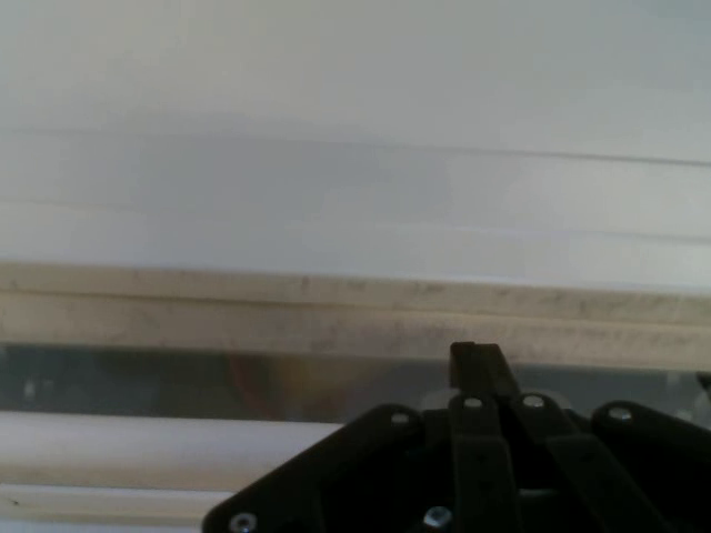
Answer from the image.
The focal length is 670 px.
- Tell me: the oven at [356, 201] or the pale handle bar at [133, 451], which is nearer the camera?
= pale handle bar
